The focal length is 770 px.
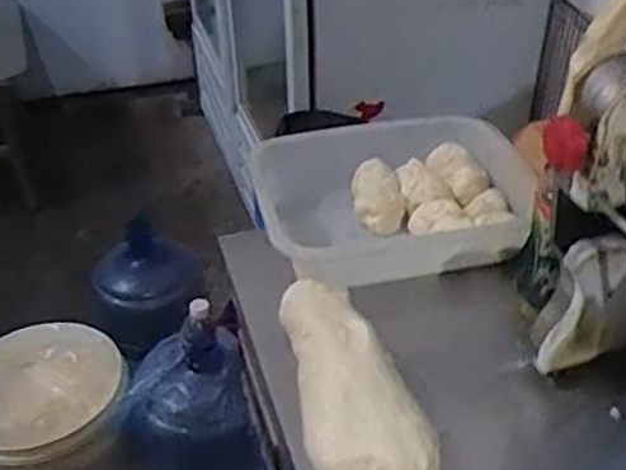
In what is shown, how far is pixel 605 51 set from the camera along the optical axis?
25.18 inches

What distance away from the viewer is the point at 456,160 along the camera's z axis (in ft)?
3.522

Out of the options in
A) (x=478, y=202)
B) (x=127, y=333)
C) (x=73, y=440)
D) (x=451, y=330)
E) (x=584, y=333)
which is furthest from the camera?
(x=127, y=333)

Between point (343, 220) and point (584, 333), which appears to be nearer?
point (584, 333)

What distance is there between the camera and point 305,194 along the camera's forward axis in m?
1.086

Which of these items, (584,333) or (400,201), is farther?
(400,201)

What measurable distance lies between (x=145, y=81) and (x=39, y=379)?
1.643m

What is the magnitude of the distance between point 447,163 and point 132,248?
2.662ft

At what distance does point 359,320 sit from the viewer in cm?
83.1

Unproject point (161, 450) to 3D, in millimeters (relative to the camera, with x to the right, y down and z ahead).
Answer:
(-257, 367, 1327)

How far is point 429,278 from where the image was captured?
96.4cm

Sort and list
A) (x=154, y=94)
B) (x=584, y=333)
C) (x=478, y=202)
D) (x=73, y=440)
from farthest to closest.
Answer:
(x=154, y=94) > (x=73, y=440) > (x=478, y=202) > (x=584, y=333)

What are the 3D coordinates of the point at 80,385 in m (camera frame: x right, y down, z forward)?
(-0.408, 0.265, 1.379)

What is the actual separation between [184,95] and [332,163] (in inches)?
73.55

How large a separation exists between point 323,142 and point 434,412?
0.392m

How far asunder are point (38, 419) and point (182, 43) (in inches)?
66.03

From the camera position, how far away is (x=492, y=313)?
912 mm

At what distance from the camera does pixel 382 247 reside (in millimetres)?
912

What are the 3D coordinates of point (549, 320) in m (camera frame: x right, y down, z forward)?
(0.244, 0.089, 0.790)

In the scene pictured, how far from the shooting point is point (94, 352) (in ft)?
4.589

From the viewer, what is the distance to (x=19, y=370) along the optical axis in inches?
55.78

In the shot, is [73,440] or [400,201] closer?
[400,201]

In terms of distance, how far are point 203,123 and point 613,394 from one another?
218.2cm
